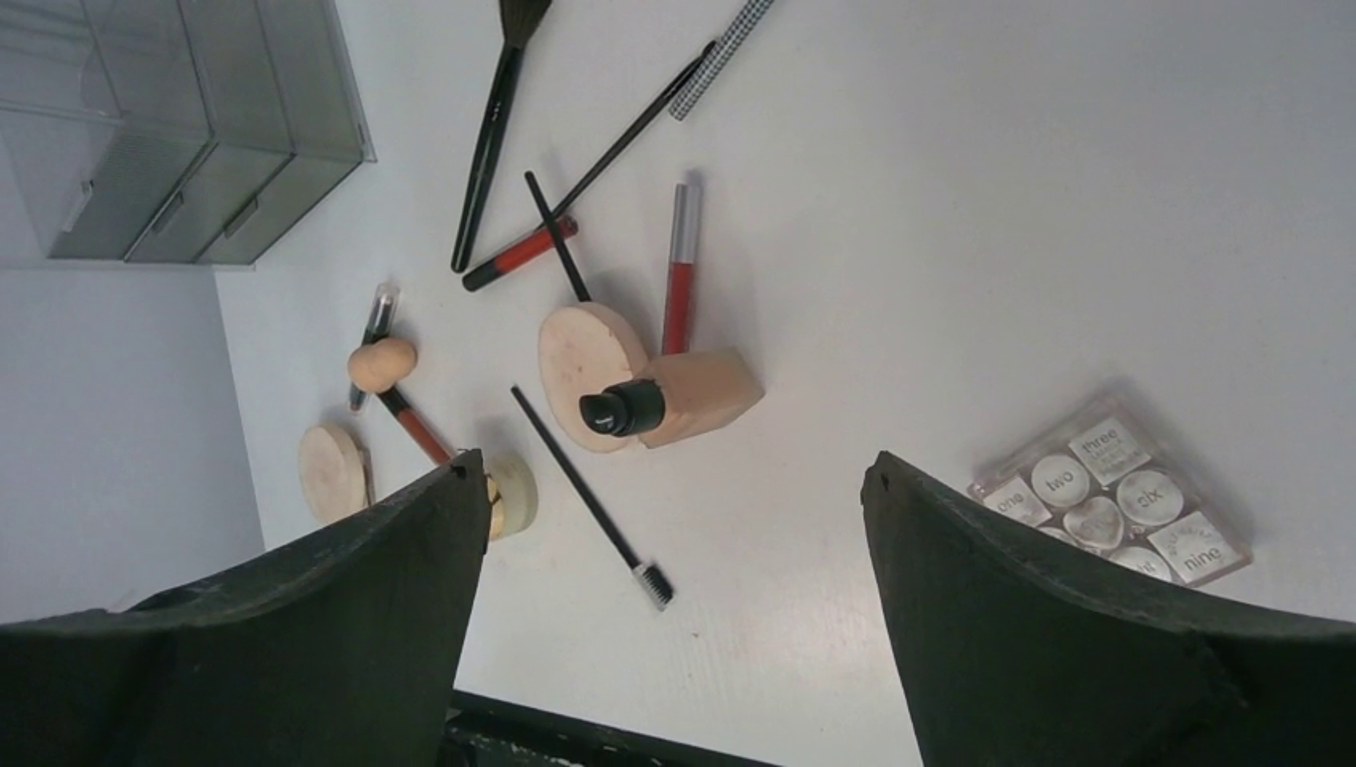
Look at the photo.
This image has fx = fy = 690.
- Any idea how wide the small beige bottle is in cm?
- around 3.8 centimeters
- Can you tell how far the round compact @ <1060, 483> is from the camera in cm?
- around 26.3 centimeters
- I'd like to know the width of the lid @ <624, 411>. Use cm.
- around 2.1 centimeters
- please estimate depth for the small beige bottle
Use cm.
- around 31.3 centimeters
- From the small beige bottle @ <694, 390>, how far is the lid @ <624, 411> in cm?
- around 4.2 centimeters
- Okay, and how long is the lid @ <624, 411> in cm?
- around 3.4 centimeters
